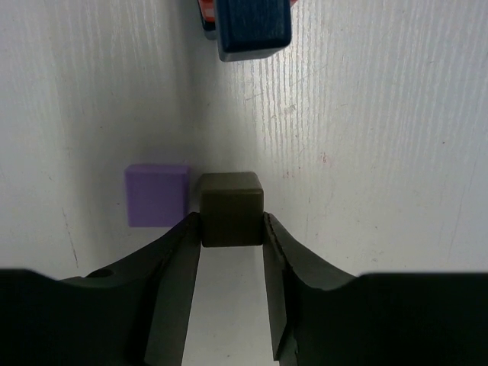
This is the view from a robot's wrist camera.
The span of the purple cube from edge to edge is 29 mm.
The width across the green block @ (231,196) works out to 29 mm.
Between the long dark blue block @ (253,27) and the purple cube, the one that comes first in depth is the long dark blue block.
